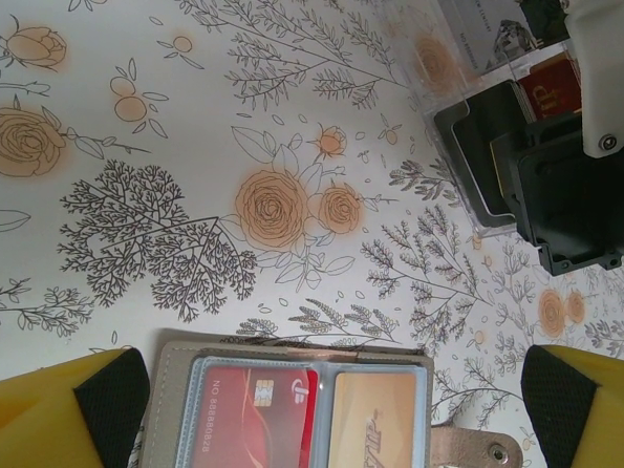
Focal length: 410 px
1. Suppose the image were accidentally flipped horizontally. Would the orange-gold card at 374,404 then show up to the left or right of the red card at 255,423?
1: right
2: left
2
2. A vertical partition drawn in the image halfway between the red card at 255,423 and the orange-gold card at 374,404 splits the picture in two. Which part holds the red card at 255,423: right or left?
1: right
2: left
2
